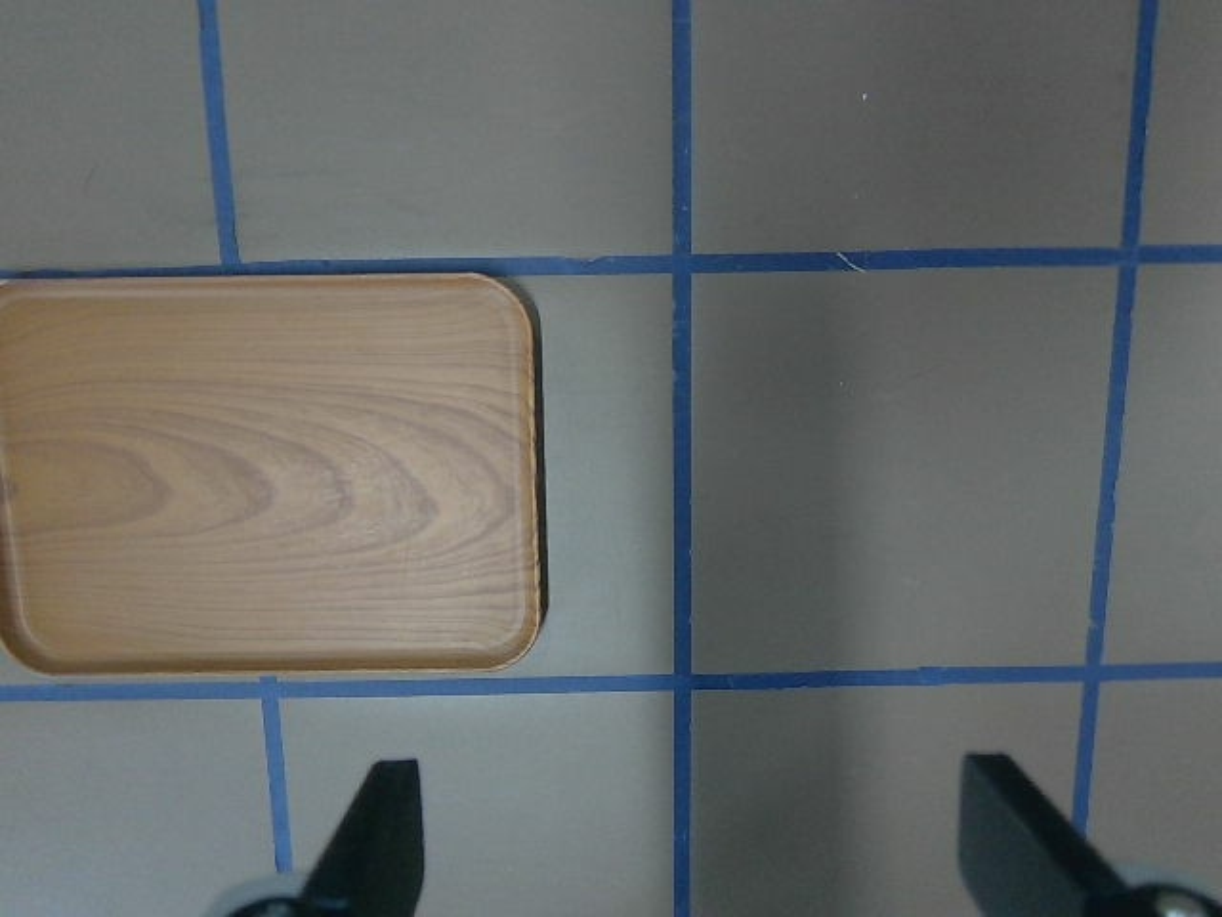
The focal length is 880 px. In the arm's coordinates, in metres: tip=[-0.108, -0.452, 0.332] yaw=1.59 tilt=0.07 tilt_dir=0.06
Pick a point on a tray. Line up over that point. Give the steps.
Tray: pixel (264, 472)
Going straight down, the gripper lands at: (636, 460)
Offset right in the picture ≈ -0.208 m
Offset up in the picture ≈ -0.004 m
Picture right, in the arm's axes = (cos(yaw), sin(yaw)) = (cos(1.59), sin(1.59)) = (-0.019, 1.000)
Picture up, in the arm's axes = (-sin(yaw), cos(yaw)) = (-1.000, -0.019)
Move = offset right × picture right + offset up × picture up = -0.208 × (-0.019, 1.000) + (-0.004) × (-1.000, -0.019) = (0.008, -0.208) m
Target = tip + move = (-0.108, -0.452) + (0.008, -0.208) = (-0.100, -0.660) m
Distance to move = √(0.008² + (-0.208)²) = 0.208 m
Lined up before moving (within 0.02 m)? 0.208 ≥ 0.02, so no
